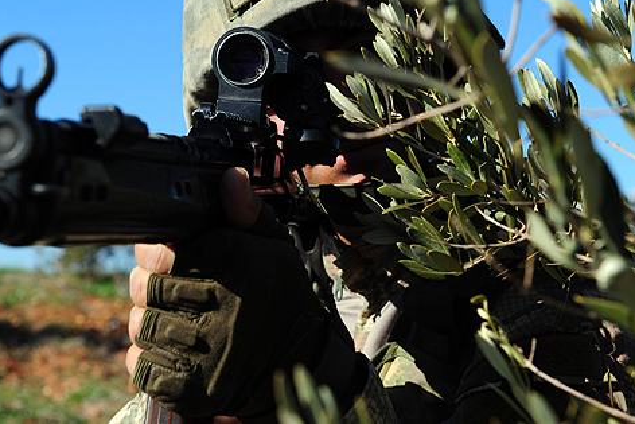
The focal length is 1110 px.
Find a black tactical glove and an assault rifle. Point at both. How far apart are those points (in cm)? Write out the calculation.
Black tactical glove: pixel (238, 326), depth ≈ 61.4 cm
Assault rifle: pixel (100, 164), depth ≈ 53.1 cm
Offset in the image plane ≈ 11.3 cm
Depth offset = 61.4 - 53.1 = 8.3 cm
Total distance = √(offset in the image plane² + depth offset²) = √(11.3² + 8.3²) = 14.0 cm
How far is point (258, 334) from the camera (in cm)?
62.4
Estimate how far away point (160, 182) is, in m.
0.570
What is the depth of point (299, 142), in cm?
72.3
